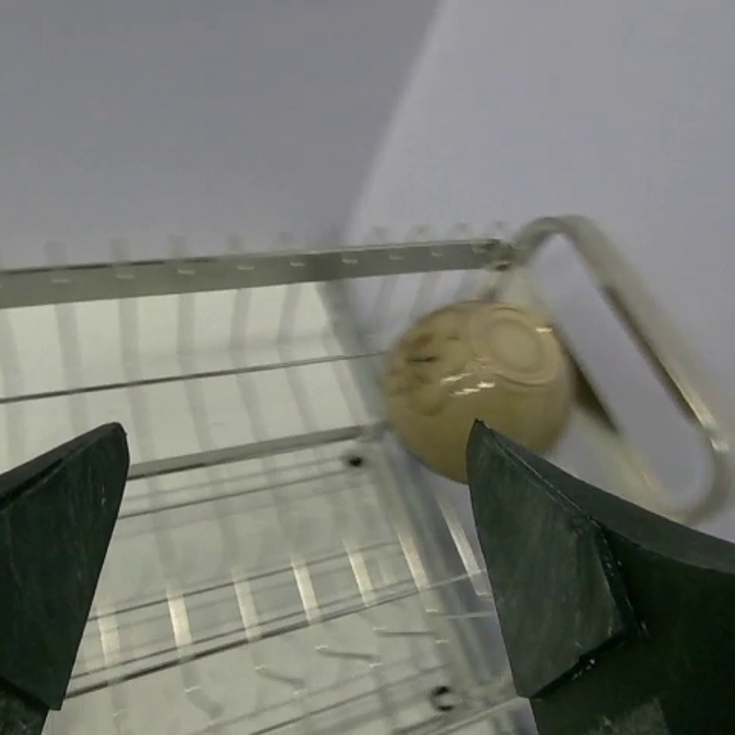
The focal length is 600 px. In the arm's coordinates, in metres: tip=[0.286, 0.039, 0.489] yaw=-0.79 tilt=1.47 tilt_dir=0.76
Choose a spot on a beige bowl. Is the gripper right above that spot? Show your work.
Beige bowl: at (484, 360)
Where the gripper would land: (189, 673)
Error right in the picture ≈ 0.111 m
Error up in the picture ≈ 0.100 m
Picture right, in the arm's axes = (cos(yaw), sin(yaw)) = (cos(-0.79), sin(-0.79)) = (0.704, -0.710)
Picture up, in the arm's axes = (-sin(yaw), cos(yaw)) = (0.710, 0.704)
Move = error right * picture right + error up * picture up = 0.111 * (0.704, -0.710) + 0.100 * (0.710, 0.704) = (0.149, -0.008) m
New position = tip + move = (0.286, 0.039) + (0.149, -0.008) = (0.435, 0.031) m
Length of the move = sqrt(0.149^2 + (-0.008)^2) = 0.149 m
Lined up (within 0.02 m)? 0.149 >= 0.02, so no
